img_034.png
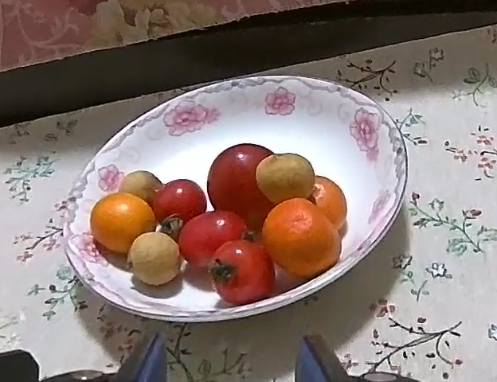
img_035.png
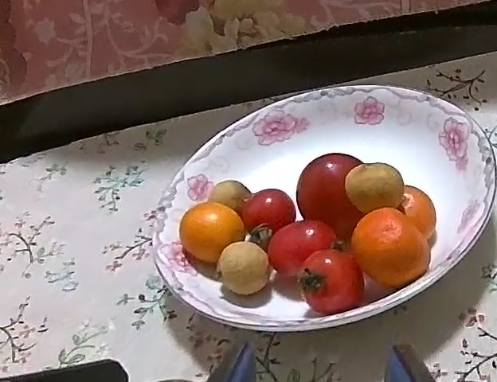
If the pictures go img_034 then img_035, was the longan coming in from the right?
no
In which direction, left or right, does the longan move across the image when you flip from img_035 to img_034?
left
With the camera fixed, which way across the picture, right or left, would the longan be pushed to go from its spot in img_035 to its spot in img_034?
left
